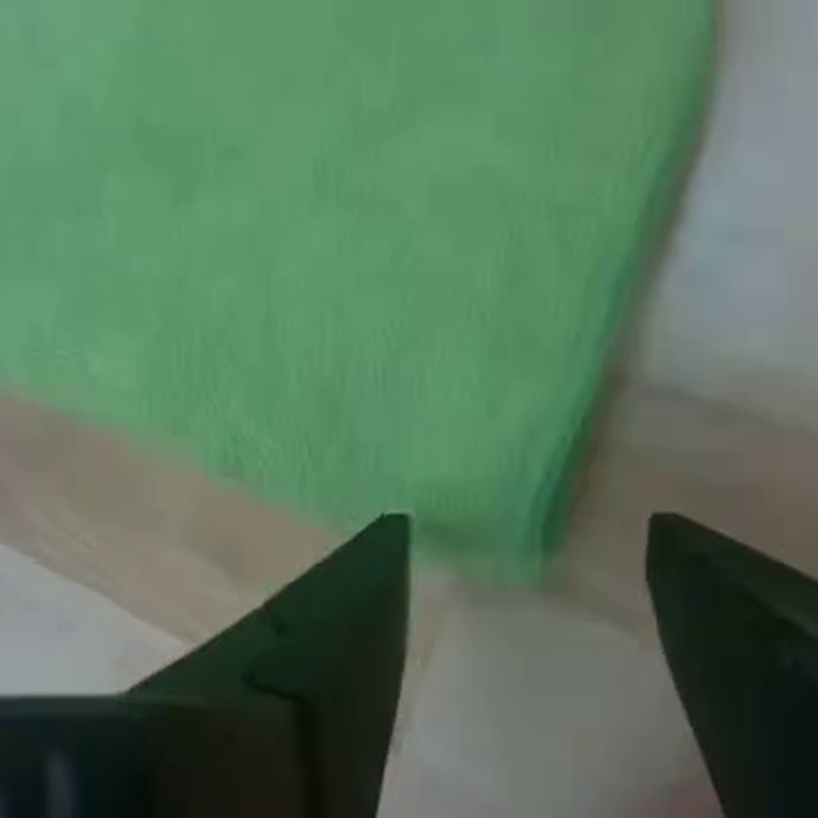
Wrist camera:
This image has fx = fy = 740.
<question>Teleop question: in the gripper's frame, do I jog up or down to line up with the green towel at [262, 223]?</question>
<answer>up</answer>
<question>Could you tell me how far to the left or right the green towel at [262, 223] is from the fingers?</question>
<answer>left 49 mm</answer>
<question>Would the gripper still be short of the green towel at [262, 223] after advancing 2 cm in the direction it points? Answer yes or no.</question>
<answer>yes</answer>
